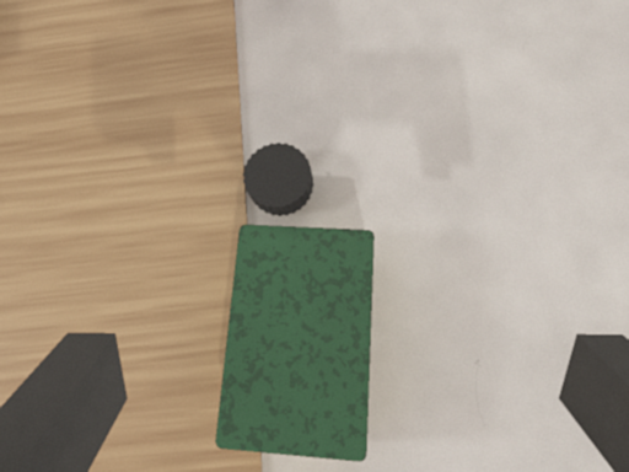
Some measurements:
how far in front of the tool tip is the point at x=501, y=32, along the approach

163 millimeters

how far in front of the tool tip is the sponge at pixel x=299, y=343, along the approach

52 millimeters

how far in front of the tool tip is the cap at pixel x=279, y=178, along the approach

112 millimeters

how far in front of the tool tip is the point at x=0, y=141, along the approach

151 millimeters

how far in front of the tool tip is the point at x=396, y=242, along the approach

103 millimeters

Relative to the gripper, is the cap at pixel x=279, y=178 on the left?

Yes

